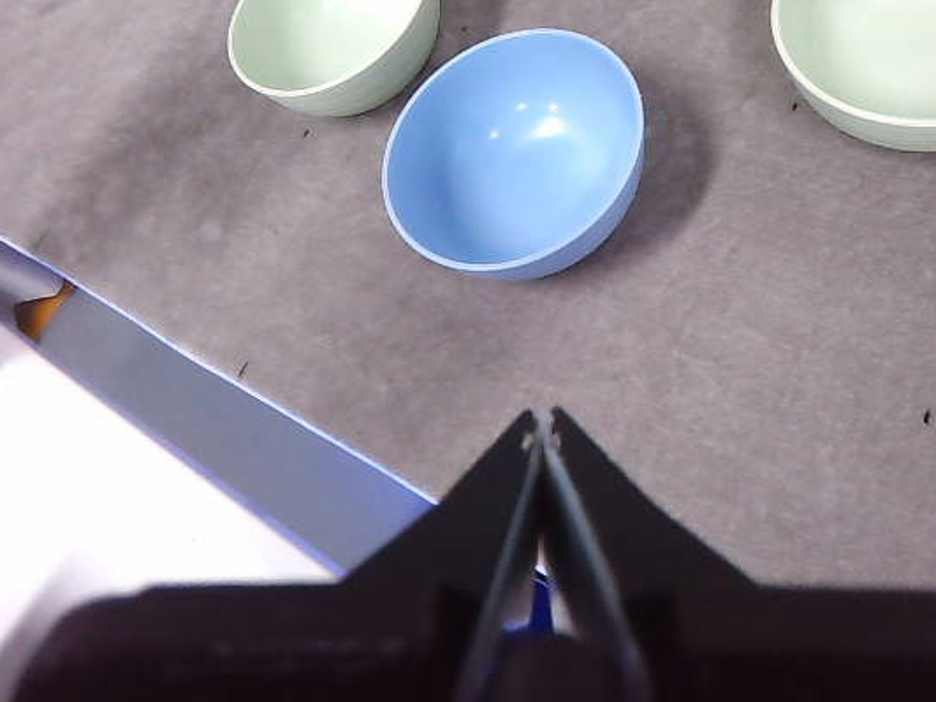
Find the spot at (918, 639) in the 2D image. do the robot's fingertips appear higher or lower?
higher
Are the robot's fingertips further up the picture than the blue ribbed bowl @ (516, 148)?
no
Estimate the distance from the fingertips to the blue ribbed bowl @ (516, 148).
approx. 323 millimetres
